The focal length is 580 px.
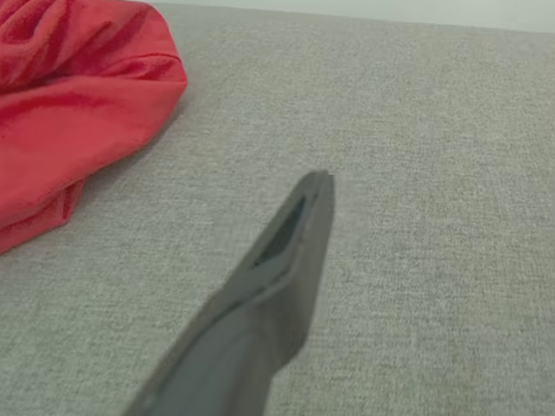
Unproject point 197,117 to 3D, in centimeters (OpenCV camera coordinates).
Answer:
(-3.9, -4.7, 31.3)

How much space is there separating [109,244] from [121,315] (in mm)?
37

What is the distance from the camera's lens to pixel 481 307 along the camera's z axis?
0.199m

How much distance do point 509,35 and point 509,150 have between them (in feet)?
0.558

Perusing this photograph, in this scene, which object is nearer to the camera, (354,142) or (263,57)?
(354,142)

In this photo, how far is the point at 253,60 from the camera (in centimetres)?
36.7

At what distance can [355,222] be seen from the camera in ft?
0.784

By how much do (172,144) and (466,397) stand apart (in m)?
0.183

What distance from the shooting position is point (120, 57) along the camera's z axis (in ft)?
0.985

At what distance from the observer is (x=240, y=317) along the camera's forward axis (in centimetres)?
8.2

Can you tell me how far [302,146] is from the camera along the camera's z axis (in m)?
0.282

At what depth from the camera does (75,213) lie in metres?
0.263

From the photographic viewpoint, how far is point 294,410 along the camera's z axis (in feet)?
0.608

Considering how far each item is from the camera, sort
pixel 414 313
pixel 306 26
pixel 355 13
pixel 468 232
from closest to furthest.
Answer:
pixel 414 313, pixel 468 232, pixel 306 26, pixel 355 13

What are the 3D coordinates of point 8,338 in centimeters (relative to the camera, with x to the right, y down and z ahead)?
(-8.6, 4.3, 22.1)

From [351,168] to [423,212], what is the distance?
1.72 inches

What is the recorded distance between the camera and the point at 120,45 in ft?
0.994

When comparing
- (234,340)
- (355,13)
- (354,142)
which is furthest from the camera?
(355,13)

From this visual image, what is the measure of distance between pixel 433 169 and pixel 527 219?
0.052 metres

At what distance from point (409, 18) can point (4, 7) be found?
1.351ft

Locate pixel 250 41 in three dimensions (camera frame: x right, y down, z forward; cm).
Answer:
(-1.8, -11.1, 39.4)

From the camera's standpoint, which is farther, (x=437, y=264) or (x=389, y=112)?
(x=389, y=112)

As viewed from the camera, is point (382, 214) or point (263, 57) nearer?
point (382, 214)
